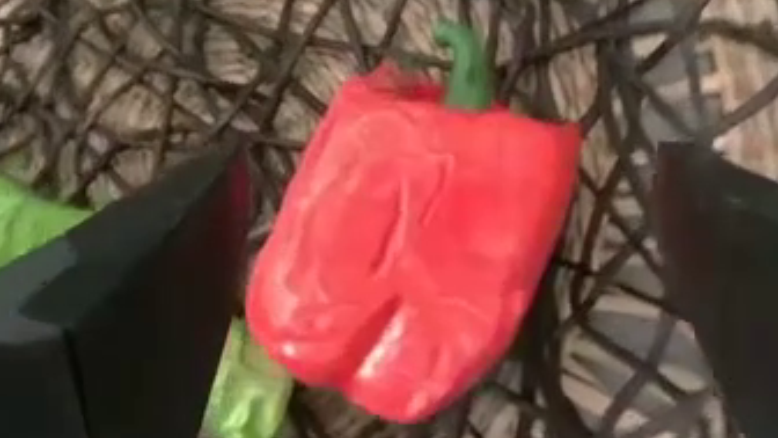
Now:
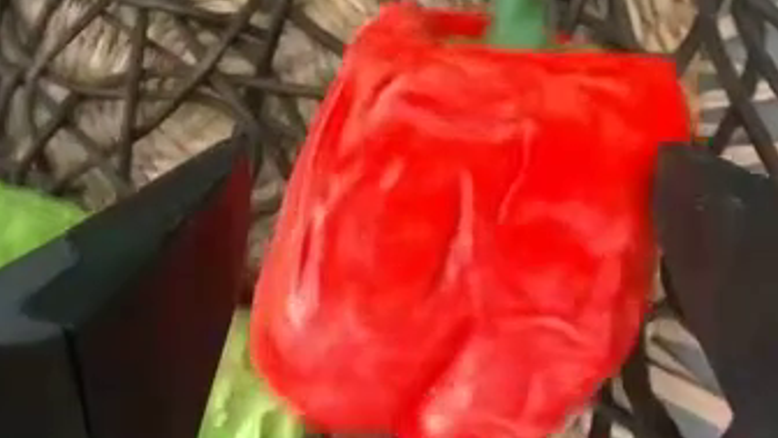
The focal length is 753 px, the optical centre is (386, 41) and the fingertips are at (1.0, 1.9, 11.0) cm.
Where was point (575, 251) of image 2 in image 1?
[477, 253]
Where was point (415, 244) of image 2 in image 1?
[365, 245]
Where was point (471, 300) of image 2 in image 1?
[401, 281]
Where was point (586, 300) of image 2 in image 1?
[483, 288]
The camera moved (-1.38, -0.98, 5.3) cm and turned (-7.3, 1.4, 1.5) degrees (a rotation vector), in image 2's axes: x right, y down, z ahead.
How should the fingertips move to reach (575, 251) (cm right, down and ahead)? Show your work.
Match in image 1: (477, 253)
Lens distortion: small
Corrected for the turn = (477, 253) rotated by (7.3, -1.4, -1.5) degrees = (460, 150)
Shift in x = 460 - 575 = -115 px
Pixels from centre = 460 - 386 = 74 px
Depth = (focal length × move right - pixels from centre × move ahead) / shift = (753 × (-1.38) - 74 × 5.3) / (-115) = (-1039.14 - 392.2) / (-115) = -1431.34 / (-115) = 12.4 cm
Right of the camera = (x - centre x) × depth / focal length = (575 - 386) × 12.4 / 753 = 3.1 cm
Down from the camera = (y - centre y) × depth / focal length = (251 - 41) × 12.4 / 753 = 3.5 cm
From the fingertips = (right, down, depth) - fingertips = (3.1, 3.5, 12.4) - (1.0, 1.9, 11.0) = (2.1, 1.6, 1.4) cm
Is that point where the fingertips would close? no
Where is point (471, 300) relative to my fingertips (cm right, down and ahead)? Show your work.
Match in image 1: (401, 281)
Lens distortion: small
Corrected for the turn = (401, 281) rotated by (7.3, -1.4, -1.5) degrees = (387, 179)
Shift in y = 179 - 300 = -121 px
Pixels from centre = 179 - 41 = 138 px
Depth = (focal length × move down - pixels from centre × move ahead) / shift = (753 × (-0.98) - 138 × 5.3) / (-121) = (-737.94 - 731.4) / (-121) = -1469.34 / (-121) = 12.1 cm
Right of the camera = (x - centre x) × depth / focal length = (471 - 386) × 12.1 / 753 = 1.4 cm
Down from the camera = (y - centre y) × depth / focal length = (300 - 41) × 12.1 / 753 = 4.2 cm
From the fingertips = (right, down, depth) - fingertips = (1.4, 4.2, 12.1) - (1.0, 1.9, 11.0) = (0.4, 2.3, 1.1) cm
Is that point where the fingertips would close? no
